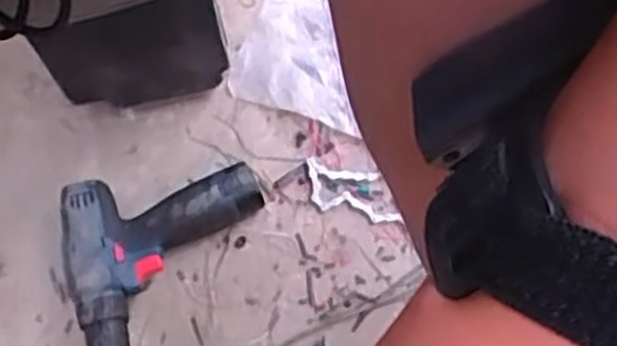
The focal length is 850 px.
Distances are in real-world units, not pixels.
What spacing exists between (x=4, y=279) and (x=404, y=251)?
385 mm

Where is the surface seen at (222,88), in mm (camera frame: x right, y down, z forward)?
(-88, -86, 879)

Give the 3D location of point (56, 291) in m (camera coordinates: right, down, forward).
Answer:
(-0.239, 0.113, 0.809)

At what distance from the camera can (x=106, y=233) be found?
2.573 ft

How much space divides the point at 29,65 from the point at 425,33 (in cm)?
71.3

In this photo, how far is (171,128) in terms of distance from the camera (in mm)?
868

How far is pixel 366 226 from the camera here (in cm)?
83.0

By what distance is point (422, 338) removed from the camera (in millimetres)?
177

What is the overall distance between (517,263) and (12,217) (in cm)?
74.7

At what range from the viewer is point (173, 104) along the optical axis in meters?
0.877

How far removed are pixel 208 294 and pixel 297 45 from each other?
269 millimetres

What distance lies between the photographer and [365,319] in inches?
31.39

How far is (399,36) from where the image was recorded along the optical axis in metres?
0.247

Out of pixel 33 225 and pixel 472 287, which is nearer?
pixel 472 287

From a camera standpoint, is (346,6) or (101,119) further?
(101,119)

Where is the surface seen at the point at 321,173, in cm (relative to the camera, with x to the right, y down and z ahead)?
(1.3, 0.0, 84.5)

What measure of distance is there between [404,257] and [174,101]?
28.3 centimetres

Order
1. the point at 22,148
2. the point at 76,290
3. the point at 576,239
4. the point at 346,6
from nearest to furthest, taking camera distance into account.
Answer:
the point at 576,239
the point at 346,6
the point at 76,290
the point at 22,148

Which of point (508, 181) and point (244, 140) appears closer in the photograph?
point (508, 181)

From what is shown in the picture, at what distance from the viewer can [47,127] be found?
0.858 metres

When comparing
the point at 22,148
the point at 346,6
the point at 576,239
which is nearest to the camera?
the point at 576,239

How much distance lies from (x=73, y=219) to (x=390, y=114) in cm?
57.1

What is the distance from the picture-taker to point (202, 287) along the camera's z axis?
81.1cm
